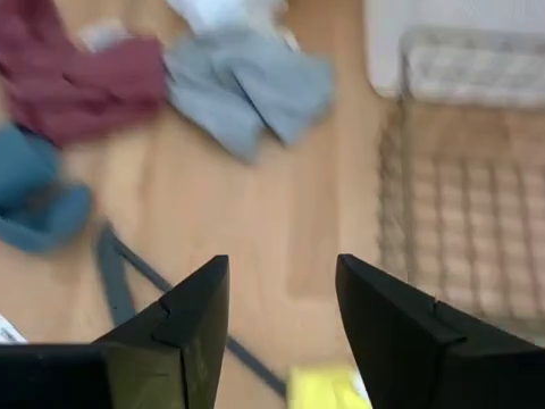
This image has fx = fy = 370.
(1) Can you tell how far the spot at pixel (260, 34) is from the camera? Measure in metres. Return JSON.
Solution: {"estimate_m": 0.389}
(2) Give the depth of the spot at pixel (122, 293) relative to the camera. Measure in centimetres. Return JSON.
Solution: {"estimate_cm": 31.0}
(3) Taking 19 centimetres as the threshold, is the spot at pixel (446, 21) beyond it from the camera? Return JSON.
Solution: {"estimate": true}
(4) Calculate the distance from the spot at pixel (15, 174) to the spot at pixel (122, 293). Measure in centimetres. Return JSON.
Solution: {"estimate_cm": 13.8}
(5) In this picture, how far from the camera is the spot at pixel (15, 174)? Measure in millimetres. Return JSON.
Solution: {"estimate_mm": 299}
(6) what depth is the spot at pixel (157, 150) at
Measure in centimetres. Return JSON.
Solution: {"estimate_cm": 37.2}
